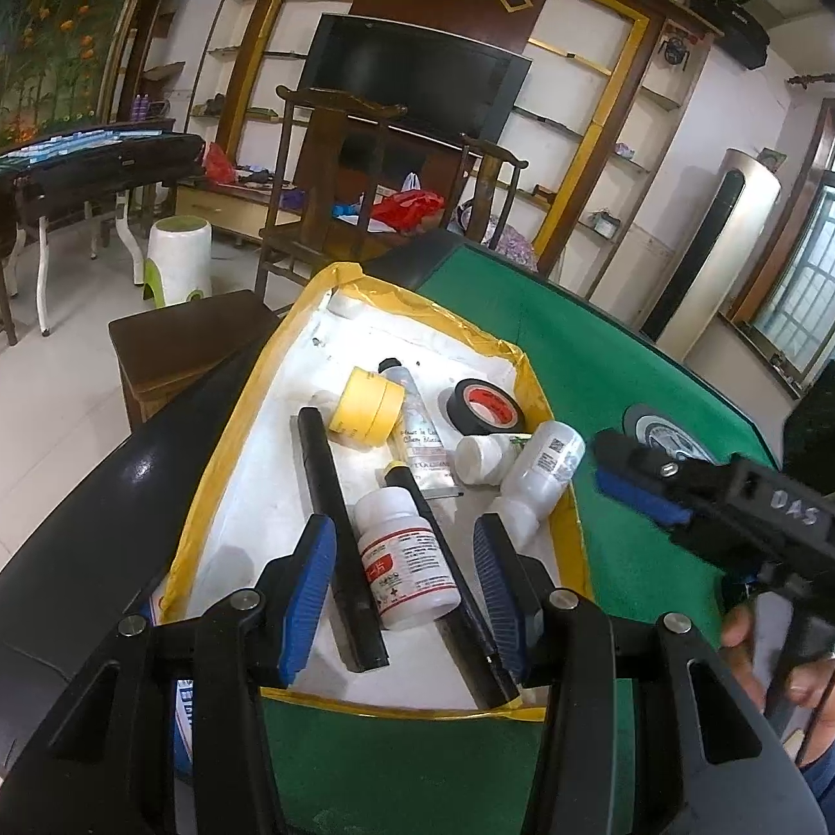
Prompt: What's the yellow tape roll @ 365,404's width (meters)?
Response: 0.033 meters

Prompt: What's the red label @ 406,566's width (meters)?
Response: 0.031 meters

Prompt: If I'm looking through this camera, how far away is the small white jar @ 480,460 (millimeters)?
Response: 219 millimeters

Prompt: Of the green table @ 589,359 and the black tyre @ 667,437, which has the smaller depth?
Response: The black tyre

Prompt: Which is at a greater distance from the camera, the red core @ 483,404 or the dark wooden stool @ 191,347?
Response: The dark wooden stool

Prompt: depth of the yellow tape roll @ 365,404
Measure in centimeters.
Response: 20.0 centimeters

